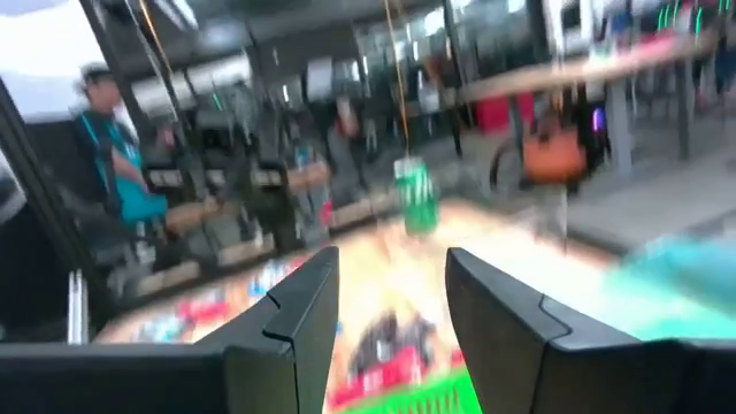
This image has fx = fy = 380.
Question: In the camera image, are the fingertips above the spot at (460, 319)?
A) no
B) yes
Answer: B) yes

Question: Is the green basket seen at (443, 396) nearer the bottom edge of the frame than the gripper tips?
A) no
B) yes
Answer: B) yes

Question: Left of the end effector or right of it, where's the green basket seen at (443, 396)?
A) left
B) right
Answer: B) right

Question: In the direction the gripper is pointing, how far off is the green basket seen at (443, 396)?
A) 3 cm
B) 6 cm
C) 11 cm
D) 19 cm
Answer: C) 11 cm

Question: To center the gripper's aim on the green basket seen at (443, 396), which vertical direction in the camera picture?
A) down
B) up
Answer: A) down

